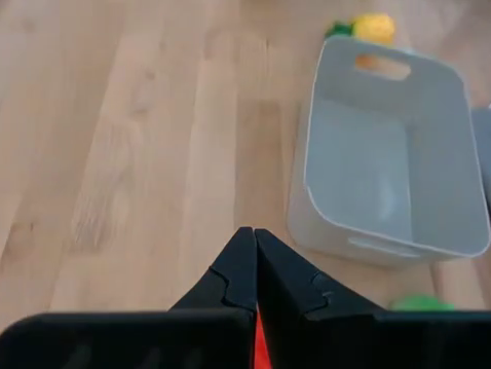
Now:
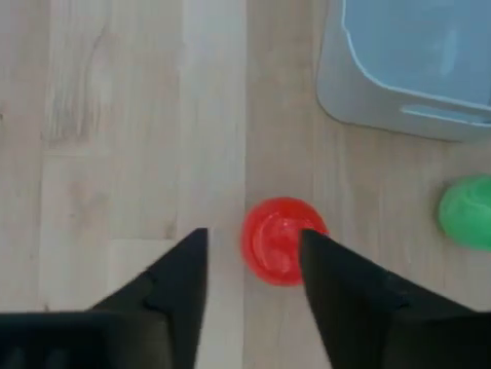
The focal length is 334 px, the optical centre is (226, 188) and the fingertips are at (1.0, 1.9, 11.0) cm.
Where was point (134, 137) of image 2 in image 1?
[140, 251]
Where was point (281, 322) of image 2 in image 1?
out of view
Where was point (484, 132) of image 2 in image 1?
[411, 261]
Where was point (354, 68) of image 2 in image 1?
[313, 210]
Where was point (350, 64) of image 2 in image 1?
[310, 208]
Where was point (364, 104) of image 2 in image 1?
[321, 236]
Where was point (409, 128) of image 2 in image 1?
[355, 255]
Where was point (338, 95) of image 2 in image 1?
[302, 228]
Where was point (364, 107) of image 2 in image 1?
[321, 238]
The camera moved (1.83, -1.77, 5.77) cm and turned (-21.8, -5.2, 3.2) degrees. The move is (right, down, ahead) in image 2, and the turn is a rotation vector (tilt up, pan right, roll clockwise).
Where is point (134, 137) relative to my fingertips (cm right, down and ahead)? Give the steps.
Same point in image 1: (140, 251)
Lens distortion: small
Corrected for the turn = (140, 251) rotated by (21.8, 5.2, -3.2) degrees = (172, 126)
Parallax in x = 172 - 134 = 38 px
Pixels from centre = 172 - 226 = -54 px
Depth = (focal length * move right - pixels from centre * move ahead) / parallax = (334 * 1.83 - (-54) * 5.77) / 38 = (611.22 - (-311.58)) / 38 = 922.8 / 38 = 24.3 cm
Right of the camera = (x - centre x) * depth / focal length = (134 - 226) * 24.3 / 334 = -6.7 cm
Down from the camera = (y - centre y) * depth / focal length = (137 - 188) * 24.3 / 334 = -3.7 cm
From the fingertips = (right, down, depth) - fingertips = (-6.7, -3.7, 24.3) - (1.0, 1.9, 11.0) = (-7.7, -5.6, 13.3) cm
Between the fingers? no
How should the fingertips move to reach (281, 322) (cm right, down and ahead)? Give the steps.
Same point in image 1: out of view, so can't triangulate
Depth by eye ~ 23.6 cm
Right of the camera = (x - centre x) * depth / focal length = (281 - 226) * 23.6 / 334 = 3.9 cm
Down from the camera = (y - centre y) * depth / focal length = (322 - 188) * 23.6 / 334 = 9.5 cm
From the fingertips = (right, down, depth) - fingertips = (3.9, 9.5, 23.6) - (1.0, 1.9, 11.0) = (2.9, 7.6, 12.6) cm
Between the fingers? no
